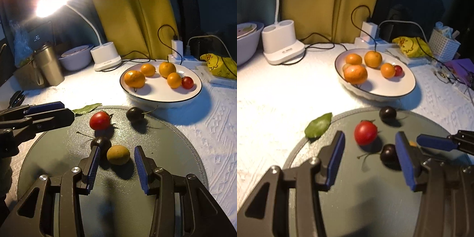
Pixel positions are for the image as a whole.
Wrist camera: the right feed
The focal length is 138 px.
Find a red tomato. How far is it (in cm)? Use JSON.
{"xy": [365, 132], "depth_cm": 17.0}
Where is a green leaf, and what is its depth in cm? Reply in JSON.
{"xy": [319, 128], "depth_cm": 18.3}
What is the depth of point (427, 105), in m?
0.29
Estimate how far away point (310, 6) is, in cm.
27.6
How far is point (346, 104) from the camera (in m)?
0.23
